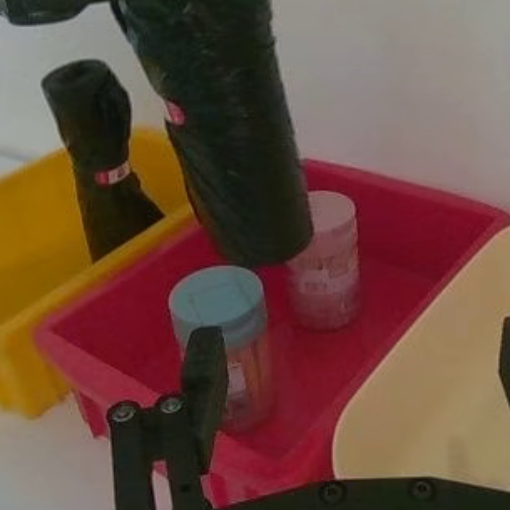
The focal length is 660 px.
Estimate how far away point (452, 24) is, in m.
0.41
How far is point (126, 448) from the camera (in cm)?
13.9
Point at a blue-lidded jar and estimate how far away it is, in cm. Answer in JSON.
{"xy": [221, 296], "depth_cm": 34.1}
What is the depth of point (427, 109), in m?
0.44
